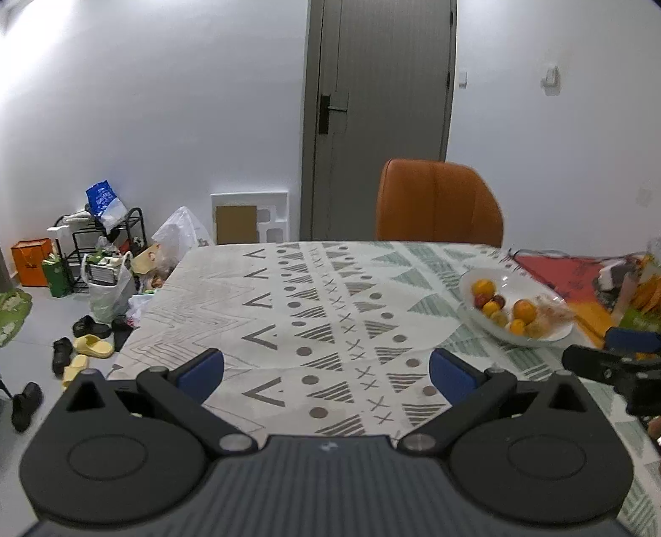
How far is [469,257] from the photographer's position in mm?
634

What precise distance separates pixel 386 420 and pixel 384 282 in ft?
0.851

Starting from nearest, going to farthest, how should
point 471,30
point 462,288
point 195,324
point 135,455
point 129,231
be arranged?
1. point 135,455
2. point 195,324
3. point 462,288
4. point 471,30
5. point 129,231

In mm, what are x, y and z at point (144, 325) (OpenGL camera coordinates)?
(-257, -77, -374)

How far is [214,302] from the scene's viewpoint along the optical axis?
1.441 feet

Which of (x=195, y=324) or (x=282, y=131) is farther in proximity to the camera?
(x=282, y=131)

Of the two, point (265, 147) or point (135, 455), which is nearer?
point (135, 455)

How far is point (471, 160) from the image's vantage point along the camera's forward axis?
1.531 metres

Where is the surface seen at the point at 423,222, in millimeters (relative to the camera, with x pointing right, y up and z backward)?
(286, 144, -934)

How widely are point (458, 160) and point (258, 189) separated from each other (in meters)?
1.180

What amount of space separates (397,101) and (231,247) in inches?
58.45

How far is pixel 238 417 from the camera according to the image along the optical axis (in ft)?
0.877

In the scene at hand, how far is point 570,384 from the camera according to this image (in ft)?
0.228

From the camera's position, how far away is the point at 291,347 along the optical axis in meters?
0.367

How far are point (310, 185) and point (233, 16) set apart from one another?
1135 mm

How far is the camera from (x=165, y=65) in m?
1.312

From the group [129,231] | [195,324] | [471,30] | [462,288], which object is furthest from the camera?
[129,231]

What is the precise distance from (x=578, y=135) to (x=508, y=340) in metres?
0.967

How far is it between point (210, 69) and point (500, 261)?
5.517 feet

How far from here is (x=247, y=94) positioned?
148.9cm

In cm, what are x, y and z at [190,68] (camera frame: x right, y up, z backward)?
(-77.4, 111.7, -135.5)

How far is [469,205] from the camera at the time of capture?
3.112 ft

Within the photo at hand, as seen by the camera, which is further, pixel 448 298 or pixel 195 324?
pixel 448 298
